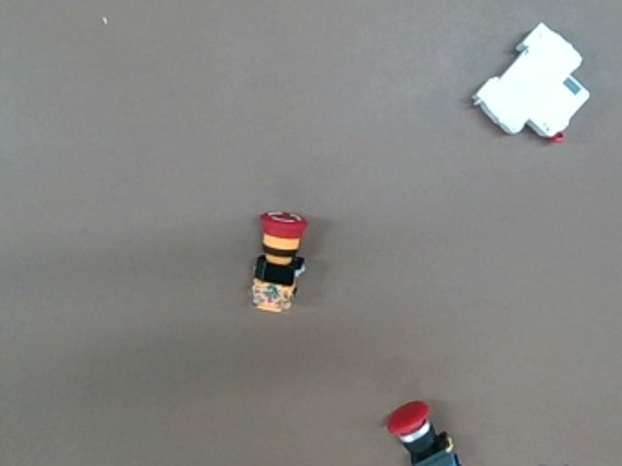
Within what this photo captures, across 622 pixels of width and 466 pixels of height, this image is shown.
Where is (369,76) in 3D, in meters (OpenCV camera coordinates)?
(0.048, -0.127, 0.572)

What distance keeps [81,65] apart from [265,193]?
0.183 meters

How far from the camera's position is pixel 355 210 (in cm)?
58.8

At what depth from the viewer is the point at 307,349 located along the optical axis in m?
0.609

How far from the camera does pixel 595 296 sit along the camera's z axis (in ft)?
1.886

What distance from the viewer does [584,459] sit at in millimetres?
594

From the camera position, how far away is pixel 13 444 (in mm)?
649

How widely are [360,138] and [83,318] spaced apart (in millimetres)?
282

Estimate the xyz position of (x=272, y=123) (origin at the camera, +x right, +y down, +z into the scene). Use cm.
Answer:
(-3.0, -9.0, 58.6)

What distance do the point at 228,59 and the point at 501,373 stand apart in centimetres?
34.6

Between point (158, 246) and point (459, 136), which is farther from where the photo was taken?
point (158, 246)

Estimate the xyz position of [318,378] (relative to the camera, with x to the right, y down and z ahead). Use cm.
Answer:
(0.7, 12.5, 61.1)

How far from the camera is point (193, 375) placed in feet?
2.042

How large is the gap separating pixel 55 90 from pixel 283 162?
0.644 ft

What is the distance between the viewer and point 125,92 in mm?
596

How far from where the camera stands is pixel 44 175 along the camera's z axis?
613mm

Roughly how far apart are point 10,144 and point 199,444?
301mm

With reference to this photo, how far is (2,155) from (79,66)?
99mm

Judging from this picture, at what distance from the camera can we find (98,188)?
60.9 cm
